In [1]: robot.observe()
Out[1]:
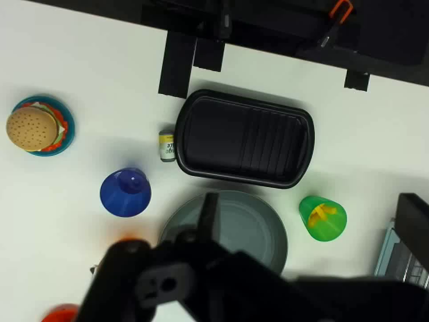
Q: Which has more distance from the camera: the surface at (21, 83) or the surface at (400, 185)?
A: The surface at (400, 185) sits farther back.
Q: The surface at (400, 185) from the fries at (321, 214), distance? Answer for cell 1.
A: I get 0.216m.
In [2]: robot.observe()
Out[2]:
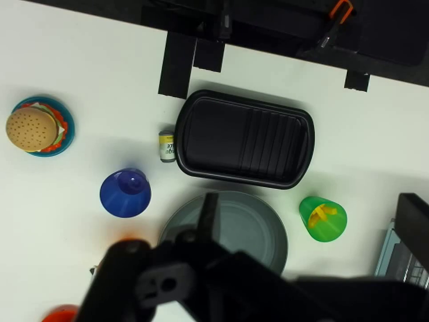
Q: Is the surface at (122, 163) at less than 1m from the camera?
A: yes
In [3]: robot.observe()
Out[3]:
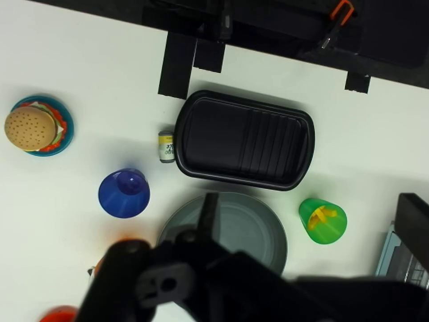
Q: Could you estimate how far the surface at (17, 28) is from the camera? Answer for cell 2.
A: Roughly 0.552m.
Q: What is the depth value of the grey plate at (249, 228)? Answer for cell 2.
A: I'd estimate 0.650m.
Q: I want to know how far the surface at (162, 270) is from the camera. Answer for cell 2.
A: About 0.113m from the camera.
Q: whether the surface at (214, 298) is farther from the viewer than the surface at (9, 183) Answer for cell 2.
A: no
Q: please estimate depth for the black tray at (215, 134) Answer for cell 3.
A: It's roughly 0.609m from the lens.
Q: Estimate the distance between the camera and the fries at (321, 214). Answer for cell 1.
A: 0.593m from the camera.
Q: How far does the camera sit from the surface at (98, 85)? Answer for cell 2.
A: Around 0.580m.
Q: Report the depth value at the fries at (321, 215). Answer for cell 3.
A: It's roughly 0.589m from the lens.
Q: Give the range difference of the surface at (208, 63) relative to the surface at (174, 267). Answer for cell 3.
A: Roughly 0.472m farther from the camera.
